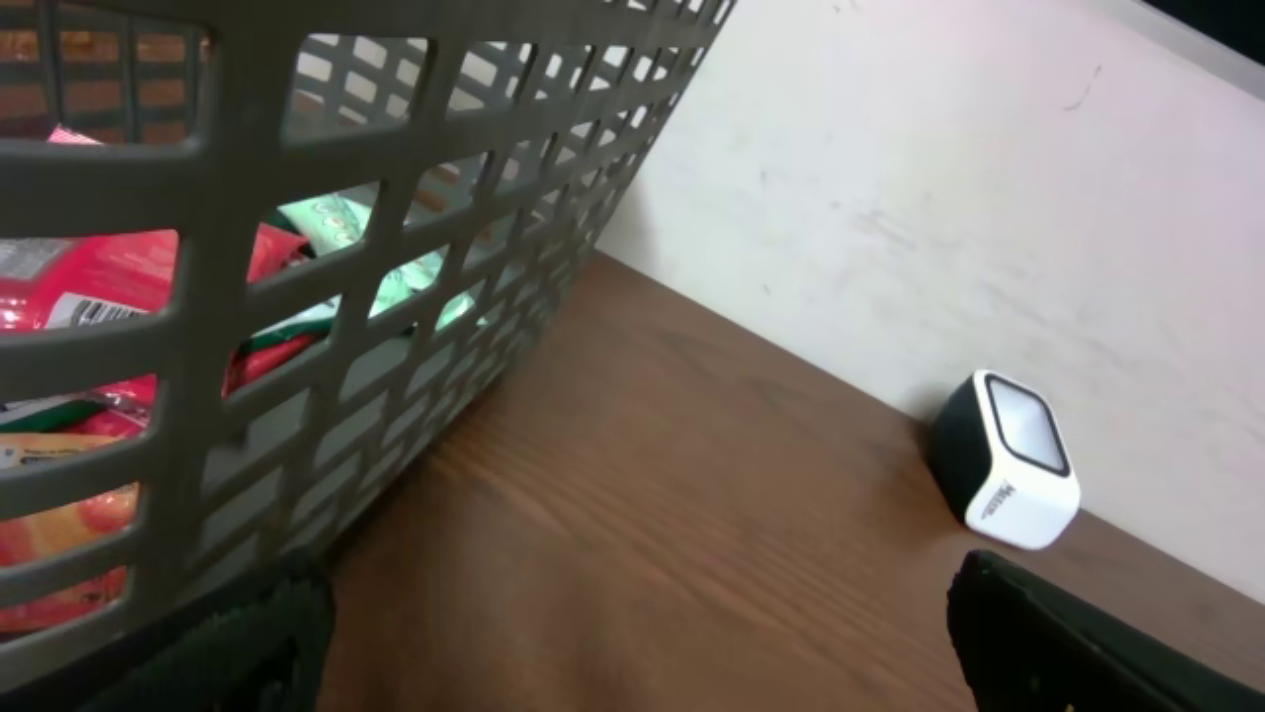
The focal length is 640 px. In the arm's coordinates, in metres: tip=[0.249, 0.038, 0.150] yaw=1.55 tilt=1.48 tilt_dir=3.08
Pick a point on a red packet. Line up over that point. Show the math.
Red packet: at (119, 277)
Where the gripper would land: below the image
Gap right in the image ≈ -0.162 m
Gap up in the image ≈ 0.146 m
Image right, in the arm's axes = (cos(yaw), sin(yaw)) = (cos(1.55), sin(1.55)) = (0.021, 1.000)
Image up, in the arm's axes = (-sin(yaw), cos(yaw)) = (-1.000, 0.021)
Move = gap right × image right + gap up × image up = -0.162 × (0.021, 1.000) + 0.146 × (-1.000, 0.021) = (-0.149, -0.159) m
Target = tip + move = (0.249, 0.038) + (-0.149, -0.159) = (0.100, -0.121) m
Length of the move = √((-0.149)² + (-0.159)²) = 0.218 m
Lined up to begin with (within 0.02 m)? 0.218 ≥ 0.02, so no
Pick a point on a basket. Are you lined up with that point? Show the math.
Basket: at (495, 119)
Where the gripper would land: below the image
Gap right in the image ≈ -0.048 m
Gap up in the image ≈ 0.073 m
Image right, in the arm's axes = (cos(yaw), sin(yaw)) = (cos(1.55), sin(1.55)) = (0.021, 1.000)
Image up, in the arm's axes = (-sin(yaw), cos(yaw)) = (-1.000, 0.021)
Move = gap right × image right + gap up × image up = -0.048 × (0.021, 1.000) + 0.073 × (-1.000, 0.021) = (-0.074, -0.046) m
Target = tip + move = (0.249, 0.038) + (-0.074, -0.046) = (0.175, -0.008) m
Length of the move = √((-0.074)² + (-0.046)²) = 0.087 m
Lined up (within 0.02 m)? 0.087 ≥ 0.02, so no
